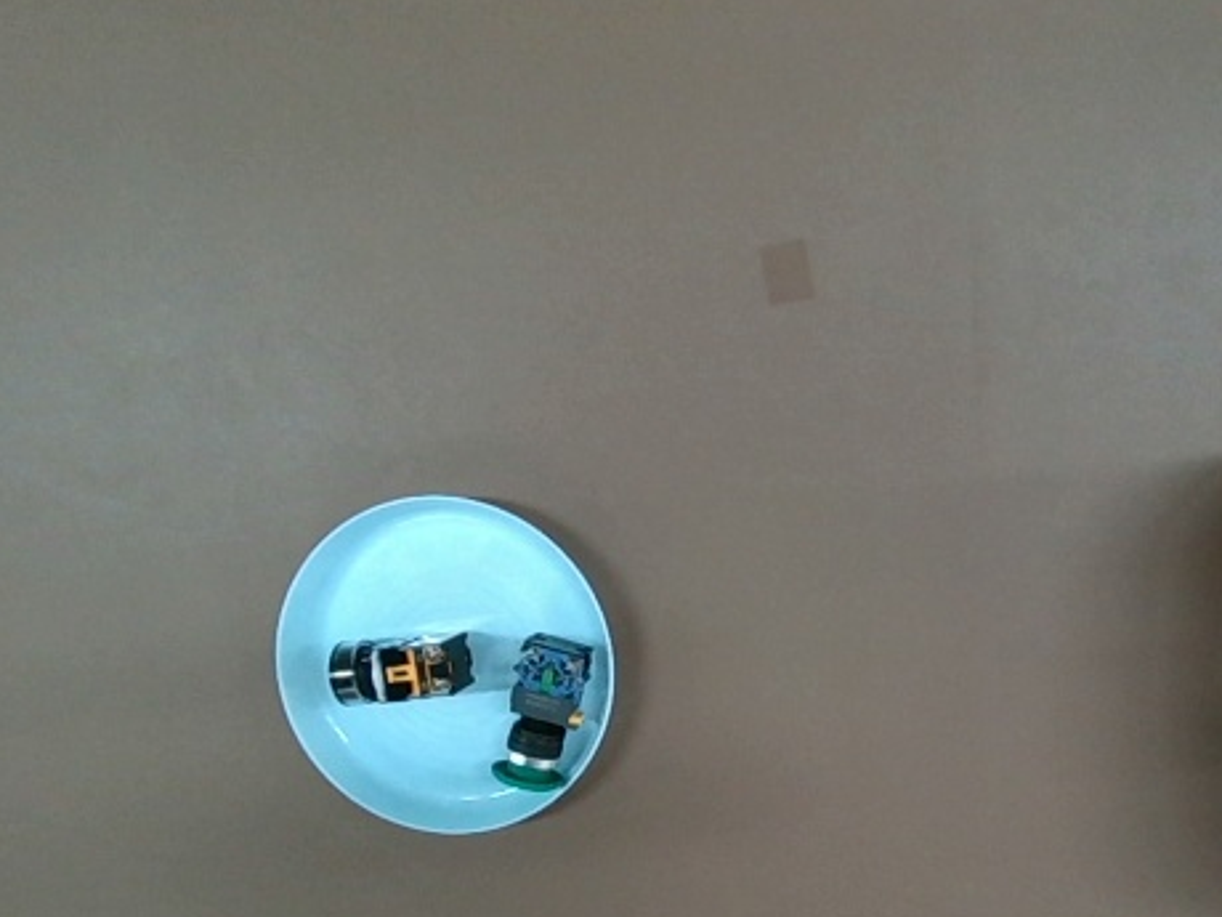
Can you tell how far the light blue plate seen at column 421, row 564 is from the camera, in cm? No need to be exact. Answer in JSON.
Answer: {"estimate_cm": 56}
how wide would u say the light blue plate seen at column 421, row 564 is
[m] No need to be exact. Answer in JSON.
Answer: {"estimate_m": 0.18}
